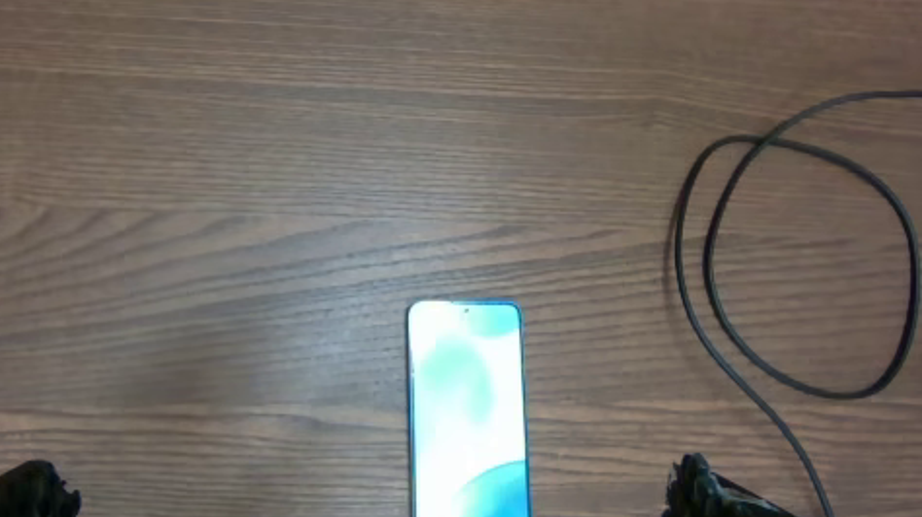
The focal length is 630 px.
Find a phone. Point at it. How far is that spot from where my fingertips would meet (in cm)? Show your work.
Where the fingertips would meet: at (368, 498), depth ≈ 9.5 cm
Phone: at (465, 348), depth ≈ 40.7 cm
Ahead = object depth - fingertip depth = 40.7 - 9.5 = 31.2 cm
Right of the fingertips ≈ 5.9 cm
Down from the fingertips ≈ 1.4 cm
Total distance = sqrt(ahead^2 + right^2 + down^2) = sqrt(31.2^2 + 5.9^2 + 1.4^2) = 31.8 cm
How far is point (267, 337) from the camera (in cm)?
39.6
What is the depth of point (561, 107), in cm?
45.7
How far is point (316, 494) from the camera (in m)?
0.385
